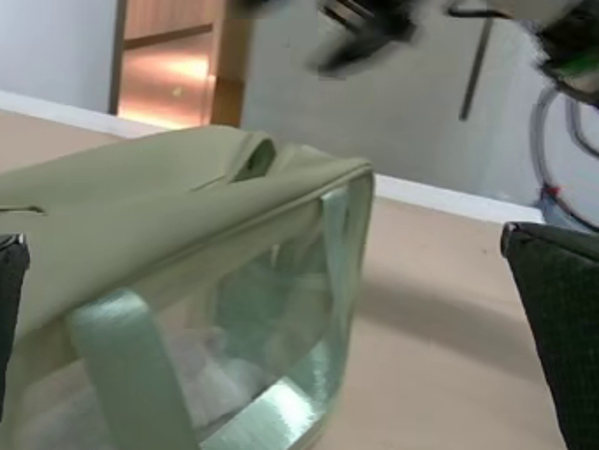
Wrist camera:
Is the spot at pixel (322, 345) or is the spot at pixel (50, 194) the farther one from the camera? spot at pixel (322, 345)
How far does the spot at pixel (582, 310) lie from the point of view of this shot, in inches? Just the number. 3.4
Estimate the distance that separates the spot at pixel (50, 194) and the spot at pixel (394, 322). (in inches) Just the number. 12.5
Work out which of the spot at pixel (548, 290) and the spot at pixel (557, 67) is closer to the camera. spot at pixel (548, 290)
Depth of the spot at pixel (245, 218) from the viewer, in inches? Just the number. 10.1
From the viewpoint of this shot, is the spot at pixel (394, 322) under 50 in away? Yes.
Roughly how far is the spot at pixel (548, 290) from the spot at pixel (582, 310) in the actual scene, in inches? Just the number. 0.3
